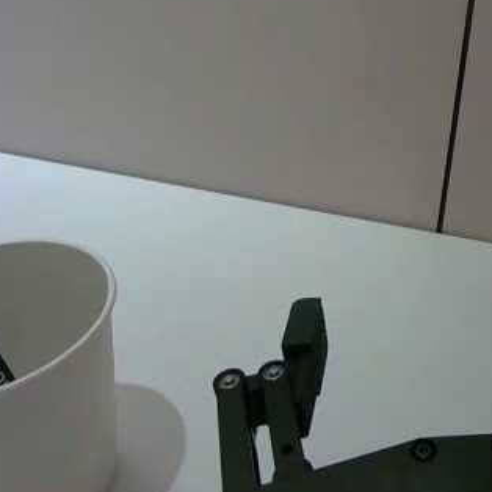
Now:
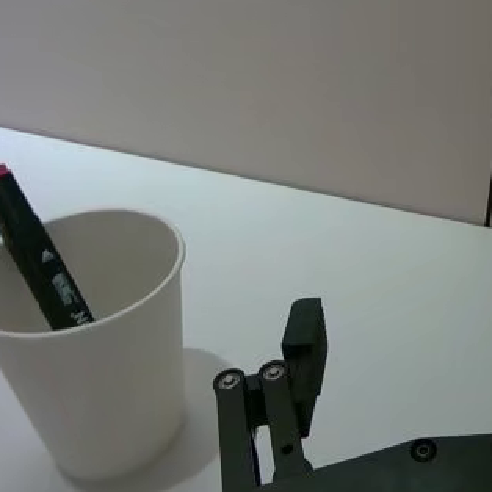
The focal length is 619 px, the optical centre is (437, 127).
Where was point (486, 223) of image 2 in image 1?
[438, 229]
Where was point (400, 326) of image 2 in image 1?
[354, 345]
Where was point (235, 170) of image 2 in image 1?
[170, 178]
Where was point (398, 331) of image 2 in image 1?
[353, 350]
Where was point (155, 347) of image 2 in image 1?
[85, 398]
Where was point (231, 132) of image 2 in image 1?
[164, 139]
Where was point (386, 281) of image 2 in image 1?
[337, 295]
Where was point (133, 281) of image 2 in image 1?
[57, 319]
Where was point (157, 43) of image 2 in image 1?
[78, 43]
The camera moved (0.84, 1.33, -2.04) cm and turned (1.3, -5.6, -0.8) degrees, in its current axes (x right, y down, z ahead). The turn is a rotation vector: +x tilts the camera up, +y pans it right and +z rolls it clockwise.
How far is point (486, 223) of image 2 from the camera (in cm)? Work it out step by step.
Match in image 1: (438, 229)
Lens distortion: small
Without the rotation = (438, 229) rotated by (-1.3, 5.6, 0.8) degrees = (497, 244)
Disparity in y = 244 - 223 = 21 px
Pixels from centre = 244 - 127 = 117 px
Depth = (focal length * move down - pixels from centre * move ahead) / disparity = (619 * 1.33 - 117 * (-2.04)) / 21 = (823.27 - (-238.68)) / 21 = 1061.95 / 21 = 50.6 cm
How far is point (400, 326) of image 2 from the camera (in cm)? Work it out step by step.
Match in image 1: (354, 345)
Lens distortion: small
Without the rotation = (354, 345) rotated by (-1.3, 5.6, 0.8) degrees = (411, 358)
Disparity in y = 358 - 326 = 32 px
Pixels from centre = 358 - 127 = 231 px
Depth = (focal length * move down - pixels from centre * move ahead) / disparity = (619 * 1.33 - 231 * (-2.04)) / 32 = (823.27 - (-471.24)) / 32 = 1294.51 / 32 = 40.5 cm
